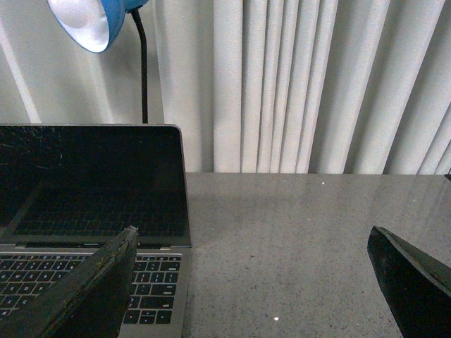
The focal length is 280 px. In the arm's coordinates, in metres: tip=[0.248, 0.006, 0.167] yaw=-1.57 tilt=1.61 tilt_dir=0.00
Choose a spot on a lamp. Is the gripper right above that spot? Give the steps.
Lamp: pixel (93, 22)
Where the gripper would land: below the image
Gap right in the image ≈ -0.173 m
Gap up in the image ≈ 0.317 m
Image right, in the arm's axes = (cos(yaw), sin(yaw)) = (cos(-1.57), sin(-1.57)) = (0.001, -1.000)
Image up, in the arm's axes = (-sin(yaw), cos(yaw)) = (1.000, 0.001)
Move = gap right * image right + gap up * image up = -0.173 * (0.001, -1.000) + 0.317 * (1.000, 0.001) = (0.317, 0.173) m
Goal = tip + move = (0.248, 0.006) + (0.317, 0.173) = (0.565, 0.179) m
Distance to move = sqrt(0.317^2 + 0.173^2) = 0.361 m
Lined up (within 0.02 m)? 0.361 >= 0.02, so no
